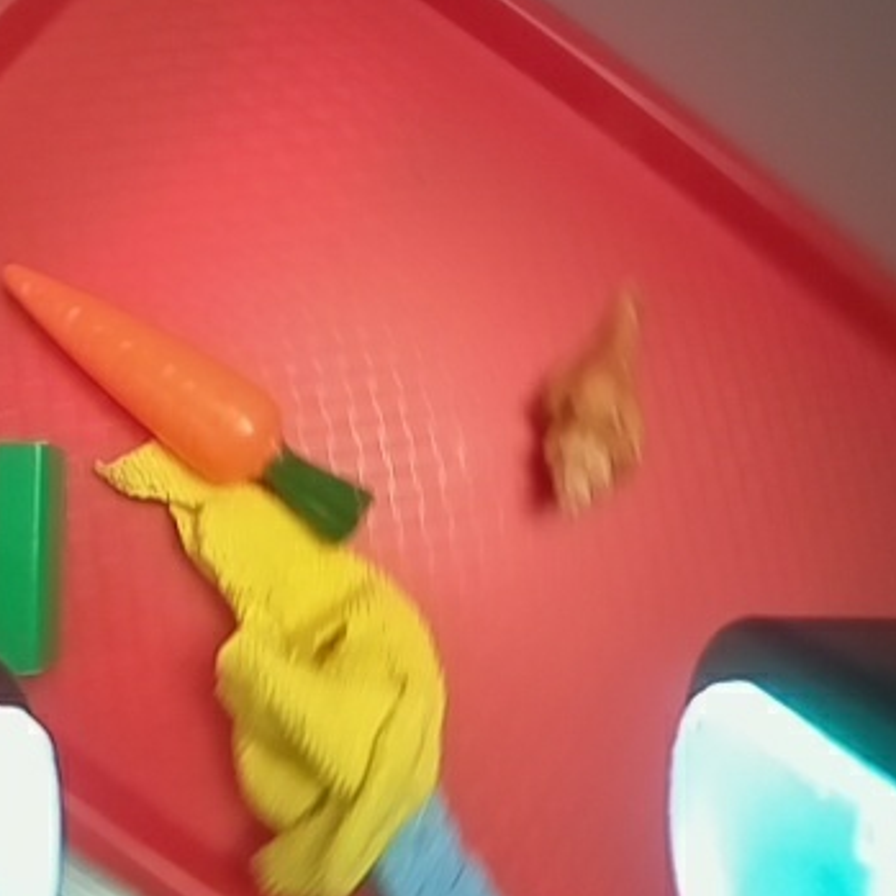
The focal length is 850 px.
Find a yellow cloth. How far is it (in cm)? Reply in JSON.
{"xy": [317, 689], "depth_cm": 23.8}
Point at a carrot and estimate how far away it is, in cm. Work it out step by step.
Location: (152, 376)
Endpoints: (19, 304), (362, 510)
Size in pixels = sqrt((362 - 19)**2 + (510 - 304)**2) = 400 px
Real size ~ 12.5 cm
Depth = focal length * real size / size in pixels = 850 * 12.5 / 400 = 26.6 cm
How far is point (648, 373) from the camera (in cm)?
30.3
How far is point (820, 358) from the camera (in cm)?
31.8
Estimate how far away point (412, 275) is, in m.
0.293
